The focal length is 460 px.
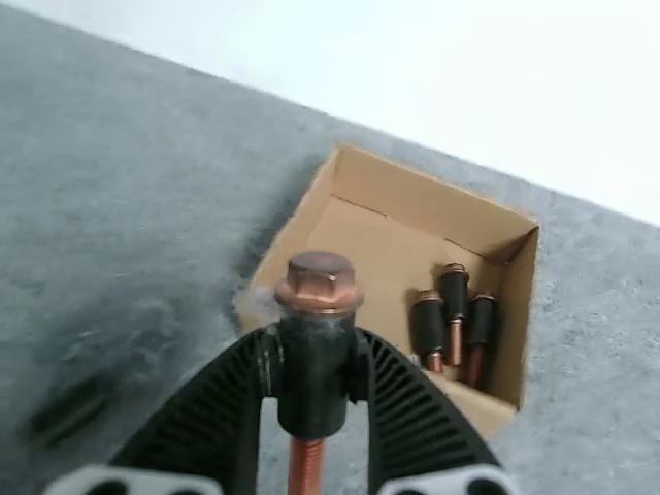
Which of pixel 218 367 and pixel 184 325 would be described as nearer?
pixel 218 367

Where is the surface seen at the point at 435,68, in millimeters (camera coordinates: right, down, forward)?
(78, -150, 389)

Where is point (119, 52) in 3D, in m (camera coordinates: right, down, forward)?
(-0.213, -0.188, 0.447)

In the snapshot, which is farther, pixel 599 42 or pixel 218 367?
pixel 599 42

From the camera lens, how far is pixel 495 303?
0.313 metres

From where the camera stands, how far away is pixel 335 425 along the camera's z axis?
0.392 feet

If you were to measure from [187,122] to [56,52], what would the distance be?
0.153m

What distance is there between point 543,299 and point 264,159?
247 mm

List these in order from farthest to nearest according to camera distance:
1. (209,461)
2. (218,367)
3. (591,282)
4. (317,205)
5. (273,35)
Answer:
(273,35), (591,282), (317,205), (218,367), (209,461)

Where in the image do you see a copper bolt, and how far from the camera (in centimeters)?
[318,292], 10.6 centimeters

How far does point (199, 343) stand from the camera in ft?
0.903

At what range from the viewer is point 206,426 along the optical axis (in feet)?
0.283

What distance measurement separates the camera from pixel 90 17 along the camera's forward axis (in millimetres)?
446

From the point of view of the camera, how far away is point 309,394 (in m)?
0.114

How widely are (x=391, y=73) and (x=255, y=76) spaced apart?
0.132 metres

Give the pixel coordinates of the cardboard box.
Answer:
(361, 221)

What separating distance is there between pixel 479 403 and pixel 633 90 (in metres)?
0.282

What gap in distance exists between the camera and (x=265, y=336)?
0.117m

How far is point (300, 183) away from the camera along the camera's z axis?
1.243 feet
